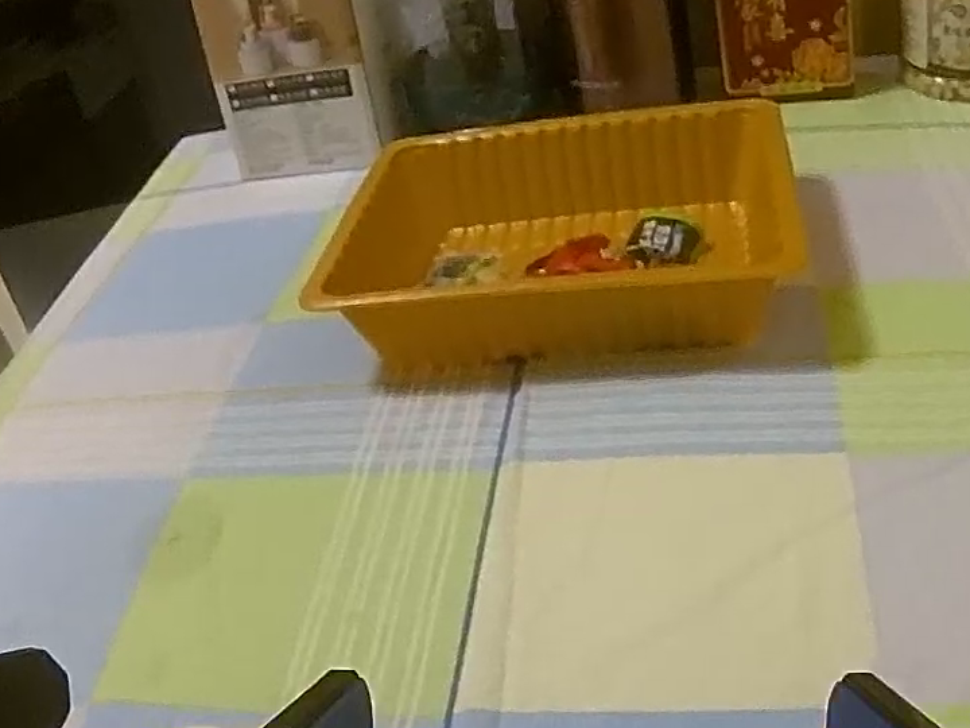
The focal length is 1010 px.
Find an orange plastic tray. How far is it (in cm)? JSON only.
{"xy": [516, 188], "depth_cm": 67.3}
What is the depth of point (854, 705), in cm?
12.0
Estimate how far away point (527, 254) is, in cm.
65.8
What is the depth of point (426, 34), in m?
0.737
